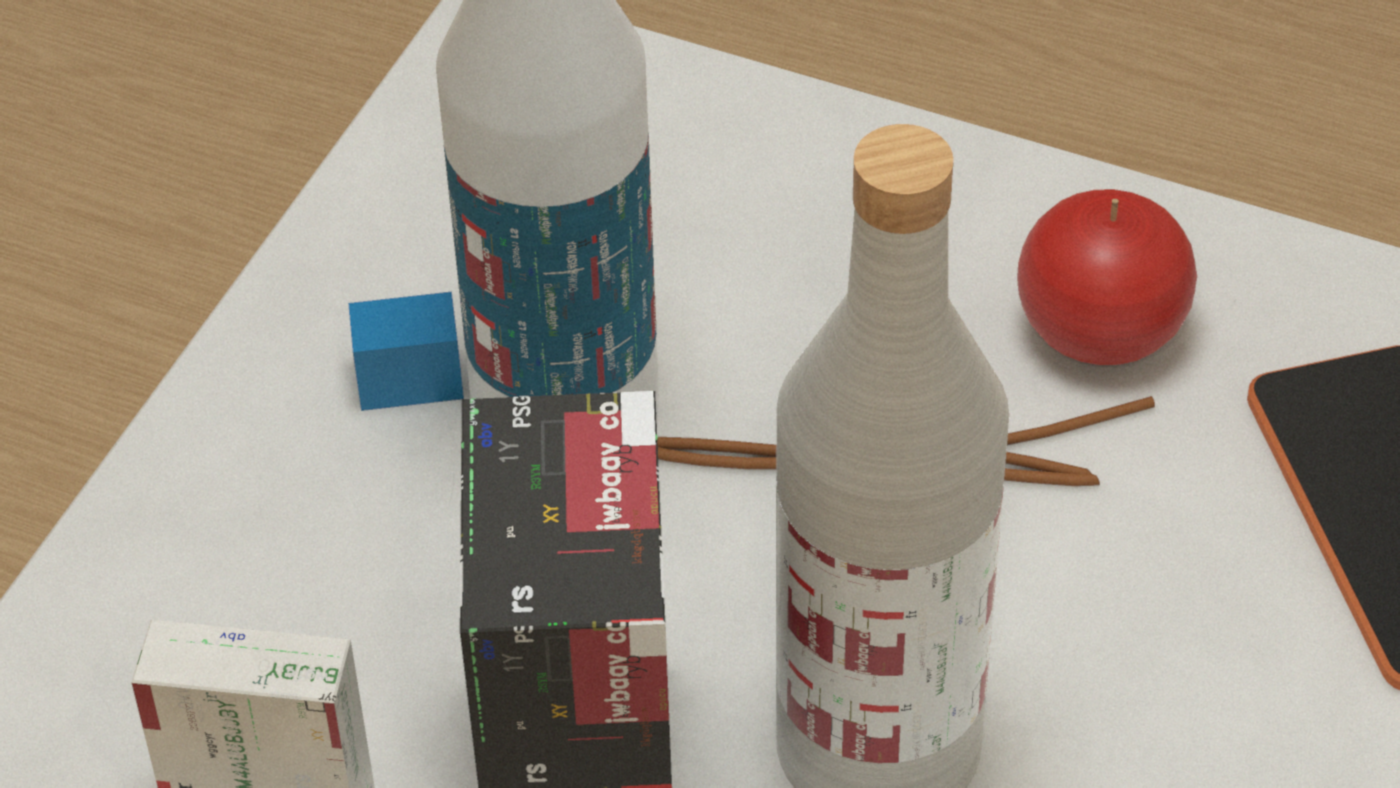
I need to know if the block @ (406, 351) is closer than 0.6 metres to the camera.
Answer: no
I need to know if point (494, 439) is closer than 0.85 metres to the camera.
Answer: no
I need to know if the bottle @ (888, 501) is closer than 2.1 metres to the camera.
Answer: yes
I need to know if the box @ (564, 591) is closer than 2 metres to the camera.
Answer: yes
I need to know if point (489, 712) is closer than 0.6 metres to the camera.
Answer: no
